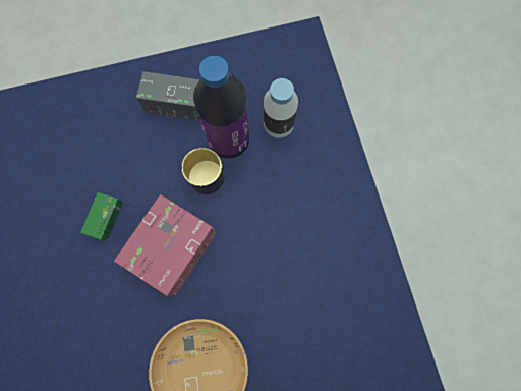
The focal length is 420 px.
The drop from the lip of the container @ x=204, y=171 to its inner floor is 50 millimeters.
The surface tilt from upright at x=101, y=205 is 90 degrees.
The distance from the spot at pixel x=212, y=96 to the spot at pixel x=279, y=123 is 142 millimeters.
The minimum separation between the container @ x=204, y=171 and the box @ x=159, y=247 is 35 millimeters.
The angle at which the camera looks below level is 76 degrees.
